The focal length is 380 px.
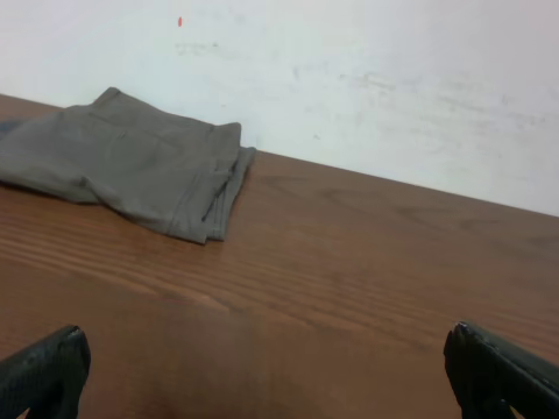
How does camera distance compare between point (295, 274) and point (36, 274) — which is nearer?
point (36, 274)

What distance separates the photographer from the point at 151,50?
0.52 metres

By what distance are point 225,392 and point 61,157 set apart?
29.6 cm

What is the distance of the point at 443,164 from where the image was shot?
59.4cm

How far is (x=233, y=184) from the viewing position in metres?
0.46

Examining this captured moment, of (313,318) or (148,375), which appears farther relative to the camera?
(313,318)

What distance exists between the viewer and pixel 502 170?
0.59m

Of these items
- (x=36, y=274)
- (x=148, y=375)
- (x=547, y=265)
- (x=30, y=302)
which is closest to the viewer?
(x=148, y=375)

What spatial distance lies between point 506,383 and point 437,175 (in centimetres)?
57.5

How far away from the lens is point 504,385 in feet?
0.24

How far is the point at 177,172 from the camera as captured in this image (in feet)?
1.39

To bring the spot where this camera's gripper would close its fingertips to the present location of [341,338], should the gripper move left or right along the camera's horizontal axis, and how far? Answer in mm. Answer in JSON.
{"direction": "right", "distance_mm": 56}

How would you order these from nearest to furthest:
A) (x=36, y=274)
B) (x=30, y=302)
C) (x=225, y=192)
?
(x=30, y=302), (x=36, y=274), (x=225, y=192)

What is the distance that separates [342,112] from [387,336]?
0.34 meters

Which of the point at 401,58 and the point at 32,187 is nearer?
the point at 32,187

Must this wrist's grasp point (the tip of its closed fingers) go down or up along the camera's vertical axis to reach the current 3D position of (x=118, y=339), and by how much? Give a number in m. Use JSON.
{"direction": "down", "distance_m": 0.061}

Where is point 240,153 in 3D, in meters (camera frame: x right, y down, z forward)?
(-0.054, -0.077, 0.517)

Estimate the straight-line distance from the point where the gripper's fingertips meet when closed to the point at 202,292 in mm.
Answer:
242

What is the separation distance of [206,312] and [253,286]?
53 mm

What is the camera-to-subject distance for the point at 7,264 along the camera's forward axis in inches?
11.91

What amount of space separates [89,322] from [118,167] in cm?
19.1

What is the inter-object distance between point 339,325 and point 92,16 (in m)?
0.51

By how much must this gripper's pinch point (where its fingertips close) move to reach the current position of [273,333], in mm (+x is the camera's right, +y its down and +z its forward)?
(-2, 67, 212)

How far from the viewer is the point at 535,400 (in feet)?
0.21

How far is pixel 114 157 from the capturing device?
1.375 ft

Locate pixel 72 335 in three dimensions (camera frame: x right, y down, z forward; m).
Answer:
(-0.049, 0.030, 0.087)

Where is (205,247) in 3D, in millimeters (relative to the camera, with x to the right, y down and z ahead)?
(-74, 38, 376)
